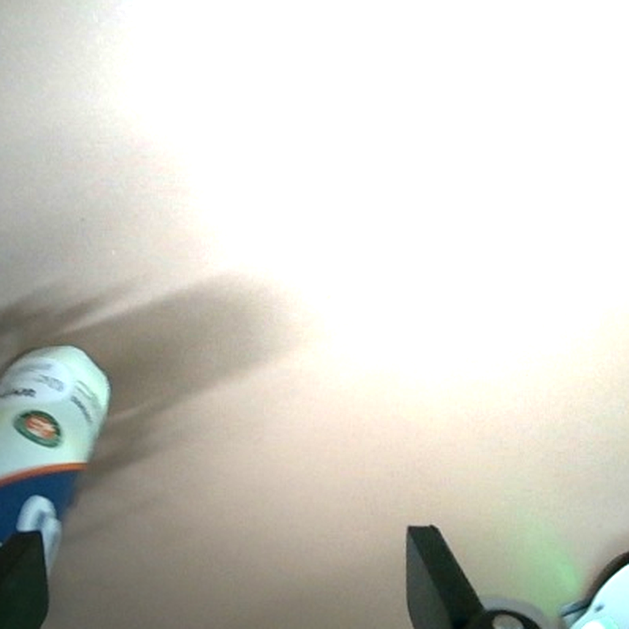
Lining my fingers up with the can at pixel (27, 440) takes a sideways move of 11.9 centimeters left.
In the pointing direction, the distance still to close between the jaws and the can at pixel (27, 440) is 17.0 centimeters.
